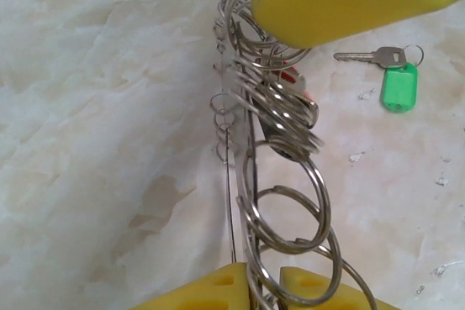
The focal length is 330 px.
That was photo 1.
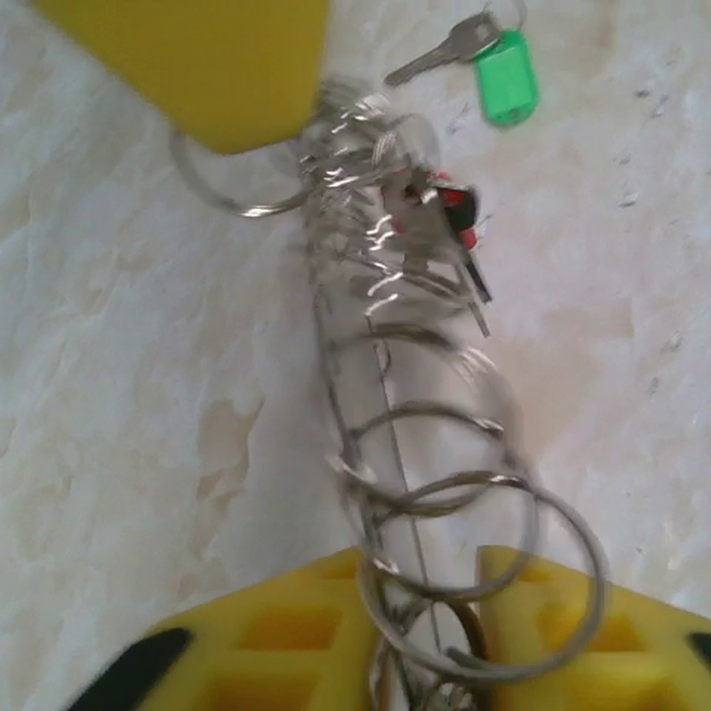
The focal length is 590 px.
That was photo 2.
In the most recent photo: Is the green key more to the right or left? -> right
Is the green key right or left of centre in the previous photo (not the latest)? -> right
